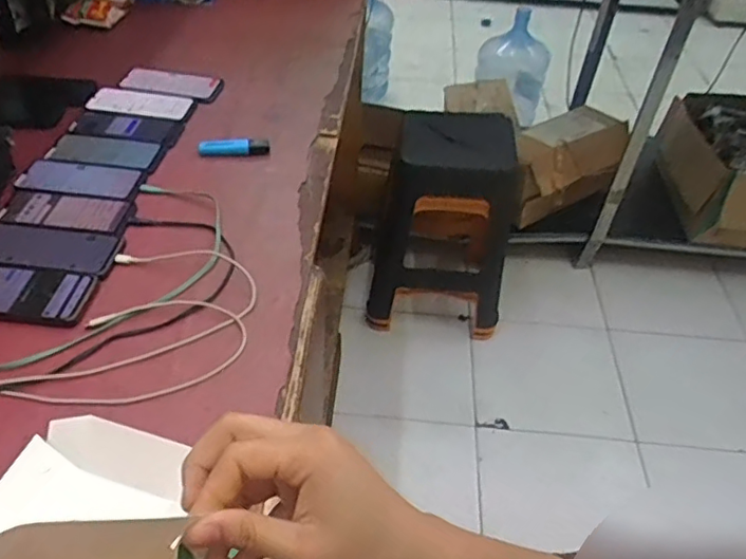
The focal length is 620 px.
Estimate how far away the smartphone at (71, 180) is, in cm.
85.7
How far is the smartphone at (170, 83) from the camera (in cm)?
105.2
